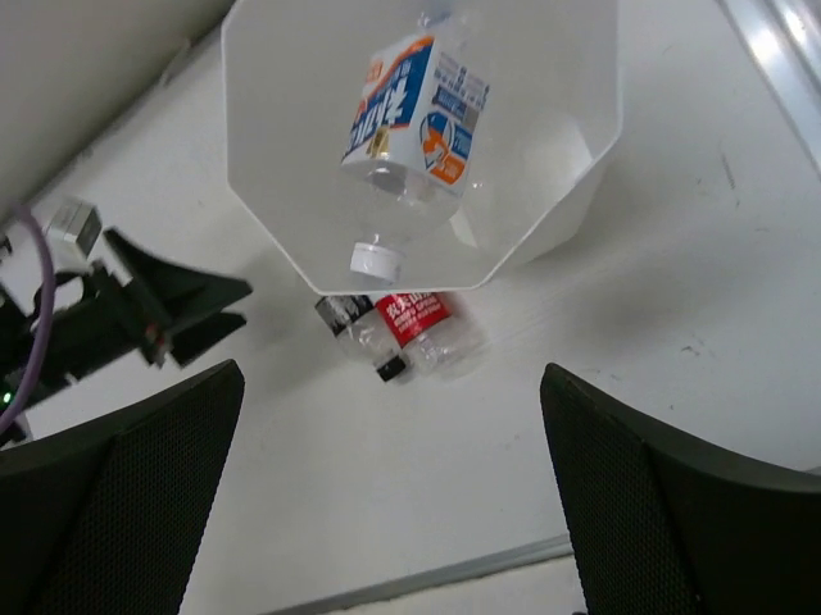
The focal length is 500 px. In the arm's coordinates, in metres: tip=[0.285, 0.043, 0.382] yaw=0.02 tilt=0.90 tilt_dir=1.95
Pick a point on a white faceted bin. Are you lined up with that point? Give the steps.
White faceted bin: pixel (295, 57)
Spot straight below the gripper: (557, 310)
Gap right in the image ≈ -0.122 m
Gap up in the image ≈ 0.159 m
Image right, in the arm's axes = (cos(yaw), sin(yaw)) = (cos(0.02), sin(0.02)) = (1.000, 0.020)
Image up, in the arm's axes = (-sin(yaw), cos(yaw)) = (-0.020, 1.000)
Move = gap right × image right + gap up × image up = -0.122 × (1.000, 0.020) + 0.159 × (-0.020, 1.000) = (-0.125, 0.157) m
Target = tip + move = (0.285, 0.043) + (-0.125, 0.157) = (0.160, 0.200) m
Distance to move = √((-0.125)² + 0.157²) = 0.201 m
Lined up (within 0.02 m)? 0.201 ≥ 0.02, so no
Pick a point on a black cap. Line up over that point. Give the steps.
Black cap: pixel (394, 365)
Spot straight below the gripper: (557, 310)
Gap right in the image ≈ -0.163 m
Gap up in the image ≈ -0.063 m
Image right, in the arm's axes = (cos(yaw), sin(yaw)) = (cos(0.02), sin(0.02)) = (1.000, 0.020)
Image up, in the arm's axes = (-sin(yaw), cos(yaw)) = (-0.020, 1.000)
Move = gap right × image right + gap up × image up = -0.163 × (1.000, 0.020) + (-0.063) × (-0.020, 1.000) = (-0.162, -0.066) m
Target = tip + move = (0.285, 0.043) + (-0.162, -0.066) = (0.123, -0.023) m
Distance to move = √((-0.162)² + (-0.066)²) = 0.175 m
Lined up already (within 0.02 m)? 0.175 ≥ 0.02, so no
